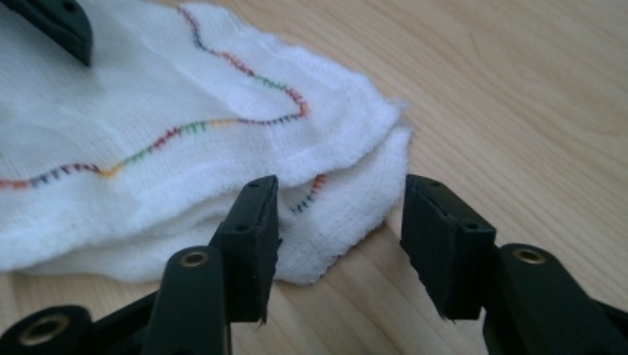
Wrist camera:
Using depth, how far is the point at (446, 215) from the cloth at (222, 148)?
roughly 2.4 inches
Is the cloth at (222, 148) at less than 2 inches from the camera?
nope
What distance is the point at (150, 250) from the camera at?
Roughly 3.4 inches from the viewpoint.
How far is the point at (433, 255) from me, looking through this camera?
That's 2.9 inches.
Determine whether the point at (575, 228) or the point at (446, 215) is closer to the camera.
The point at (446, 215) is closer to the camera.
Which of the point at (131, 127) and the point at (542, 17) is at the front, depth-wise?
The point at (131, 127) is in front.
